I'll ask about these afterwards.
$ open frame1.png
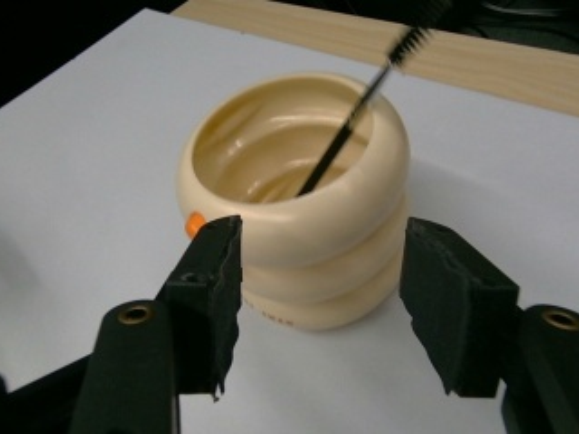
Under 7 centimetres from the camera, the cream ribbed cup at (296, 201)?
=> no
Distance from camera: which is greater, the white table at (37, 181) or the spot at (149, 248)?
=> white table at (37, 181)
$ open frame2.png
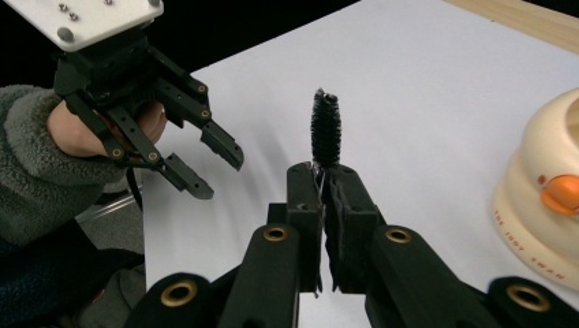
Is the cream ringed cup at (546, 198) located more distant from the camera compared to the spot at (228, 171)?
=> no
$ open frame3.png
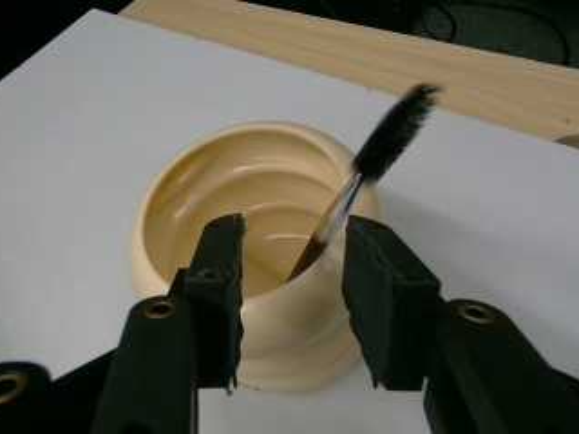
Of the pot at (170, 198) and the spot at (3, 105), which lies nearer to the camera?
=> pot at (170, 198)
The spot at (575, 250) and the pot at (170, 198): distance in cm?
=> 20.7
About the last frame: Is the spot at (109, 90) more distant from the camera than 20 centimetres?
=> yes
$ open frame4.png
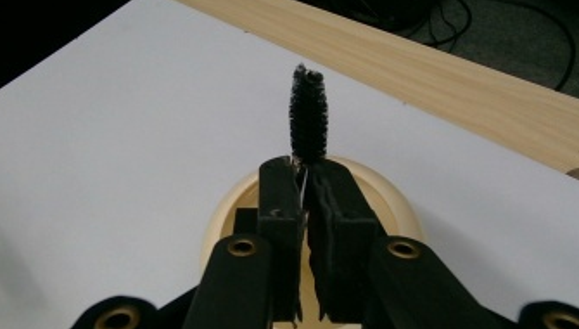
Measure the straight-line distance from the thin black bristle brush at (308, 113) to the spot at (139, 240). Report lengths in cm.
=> 23.5
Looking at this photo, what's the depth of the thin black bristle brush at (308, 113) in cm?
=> 10.1
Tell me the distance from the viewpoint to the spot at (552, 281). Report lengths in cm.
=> 23.4
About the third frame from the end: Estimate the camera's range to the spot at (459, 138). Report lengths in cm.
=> 28.6
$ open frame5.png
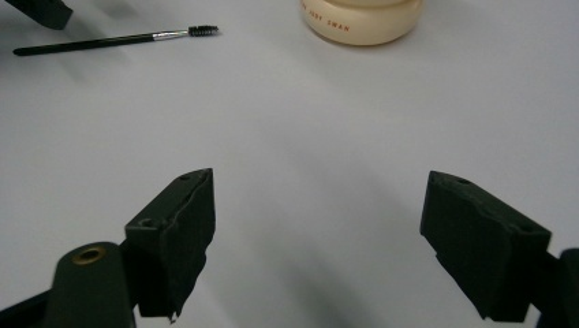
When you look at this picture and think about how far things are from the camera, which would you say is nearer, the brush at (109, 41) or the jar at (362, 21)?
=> jar
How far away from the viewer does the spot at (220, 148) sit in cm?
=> 18.9
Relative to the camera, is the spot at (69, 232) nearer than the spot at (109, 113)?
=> yes
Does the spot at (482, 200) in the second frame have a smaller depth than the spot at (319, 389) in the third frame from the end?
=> no
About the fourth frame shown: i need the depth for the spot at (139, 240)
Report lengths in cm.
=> 28.7
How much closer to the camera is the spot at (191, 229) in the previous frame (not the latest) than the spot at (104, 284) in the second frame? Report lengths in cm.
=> 8.0
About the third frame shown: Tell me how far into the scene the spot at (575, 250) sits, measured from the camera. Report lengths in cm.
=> 21.6
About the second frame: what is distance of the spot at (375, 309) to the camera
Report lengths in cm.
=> 6.7
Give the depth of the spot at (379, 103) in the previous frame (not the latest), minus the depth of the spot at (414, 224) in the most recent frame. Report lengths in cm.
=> 17.6
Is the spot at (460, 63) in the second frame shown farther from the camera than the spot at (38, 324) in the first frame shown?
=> yes
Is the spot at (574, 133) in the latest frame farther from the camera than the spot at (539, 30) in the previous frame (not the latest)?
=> no
